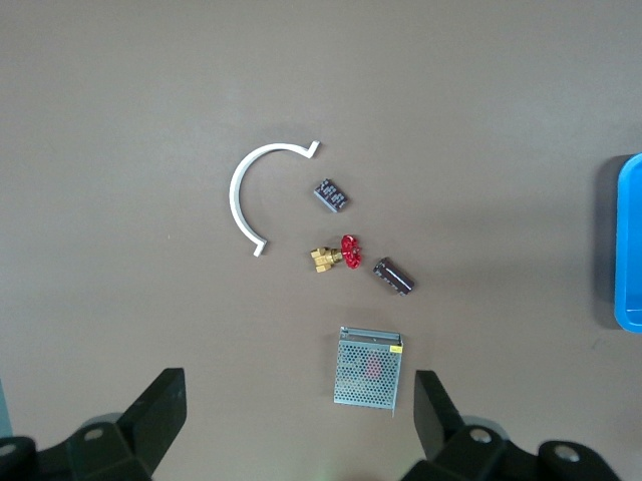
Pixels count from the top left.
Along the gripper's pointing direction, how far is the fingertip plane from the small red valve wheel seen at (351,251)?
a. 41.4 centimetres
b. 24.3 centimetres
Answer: a
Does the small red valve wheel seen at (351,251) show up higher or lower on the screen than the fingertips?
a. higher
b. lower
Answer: a
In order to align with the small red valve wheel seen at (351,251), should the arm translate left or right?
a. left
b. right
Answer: b
